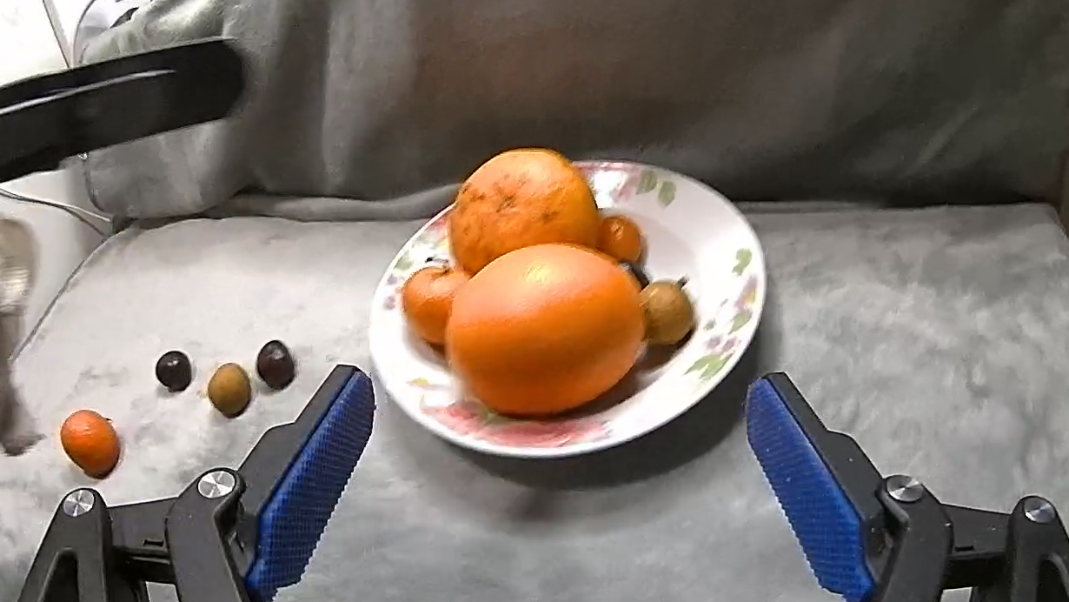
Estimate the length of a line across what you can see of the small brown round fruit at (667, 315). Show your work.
True span ≈ 2.7 cm
Opposite edges: (662, 281), (673, 344)
Span in the image = sqrt((673 - 662)^2 + (344 - 281)^2) = 64 px
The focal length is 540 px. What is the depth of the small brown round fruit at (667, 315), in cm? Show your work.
Distance from the camera = focal length * true span / span in the image = 540 * 2.7 / 64 = 22.8 cm
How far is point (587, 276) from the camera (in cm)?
18.8
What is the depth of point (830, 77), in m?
0.24
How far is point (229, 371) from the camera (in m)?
0.24
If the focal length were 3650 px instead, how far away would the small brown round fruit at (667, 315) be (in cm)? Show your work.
Distance from the camera = focal length * true span / span in the image = 3650 * 2.7 / 64 = 154.0 cm
